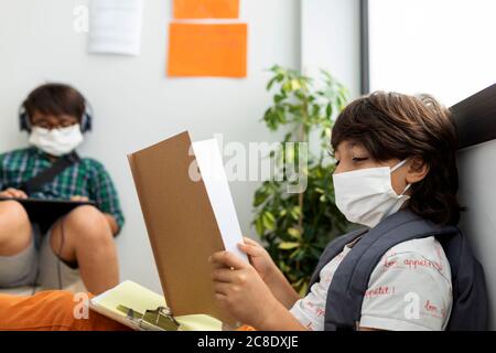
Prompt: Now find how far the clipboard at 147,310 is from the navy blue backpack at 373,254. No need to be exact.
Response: Around 0.4 m, point to point.

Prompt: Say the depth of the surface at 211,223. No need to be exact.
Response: The depth is 1.2 m.

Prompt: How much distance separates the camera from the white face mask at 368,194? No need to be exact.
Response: I'd estimate 1.3 m.

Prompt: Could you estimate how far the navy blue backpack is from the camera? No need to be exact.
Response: Somewhere near 1.2 m.

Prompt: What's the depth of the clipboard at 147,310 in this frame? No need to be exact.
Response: 1.4 m or so.

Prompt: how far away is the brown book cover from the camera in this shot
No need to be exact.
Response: The camera is 1.3 m from the brown book cover.

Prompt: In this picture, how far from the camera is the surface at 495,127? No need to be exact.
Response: 1.2 m.

